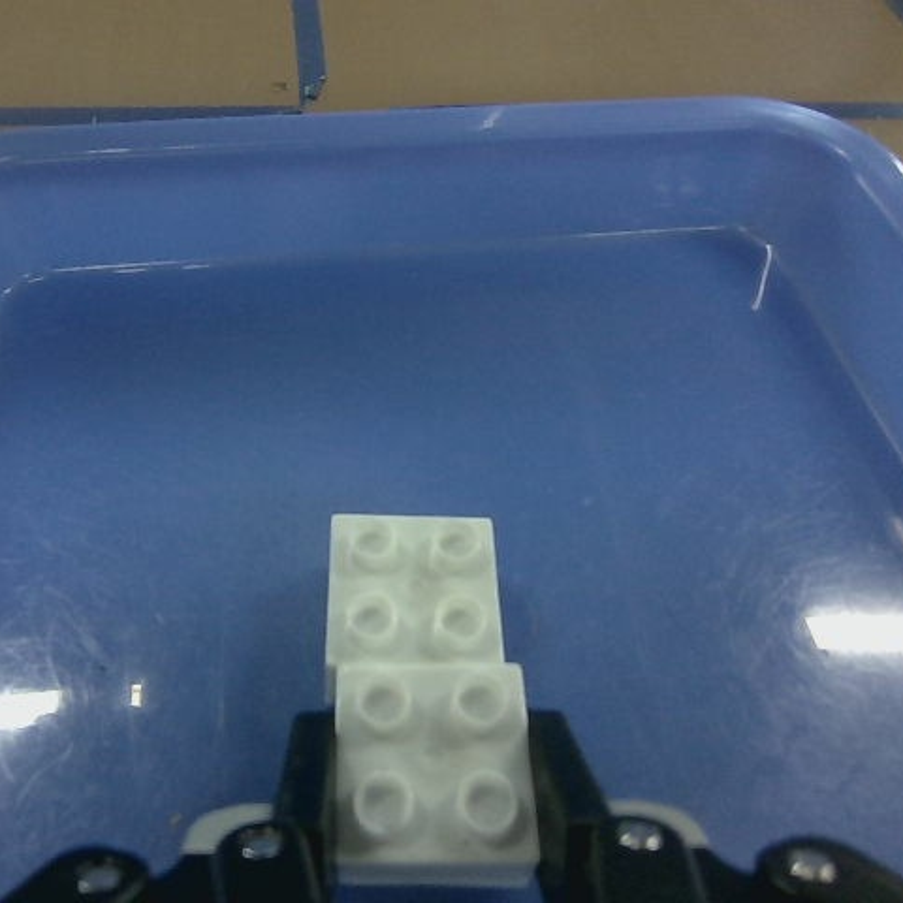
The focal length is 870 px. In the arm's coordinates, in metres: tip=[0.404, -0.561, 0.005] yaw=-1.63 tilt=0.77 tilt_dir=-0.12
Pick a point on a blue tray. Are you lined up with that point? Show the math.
Blue tray: pixel (226, 377)
Going straight down, the gripper lands at: (429, 772)
Gap right in the image ≈ -0.046 m
Gap up in the image ≈ 0.097 m
Image right, in the arm's axes = (cos(yaw), sin(yaw)) = (cos(-1.63), sin(-1.63)) = (-0.059, -0.998)
Image up, in the arm's axes = (-sin(yaw), cos(yaw)) = (0.998, -0.059)
Move = gap right * image right + gap up * image up = -0.046 * (-0.059, -0.998) + 0.097 * (0.998, -0.059) = (0.100, 0.040) m
Goal = tip + move = (0.404, -0.561) + (0.100, 0.040) = (0.504, -0.521) m
Distance to move = sqrt(0.100^2 + 0.040^2) = 0.108 m
Lined up (within 0.02 m)? 0.108 >= 0.02, so no
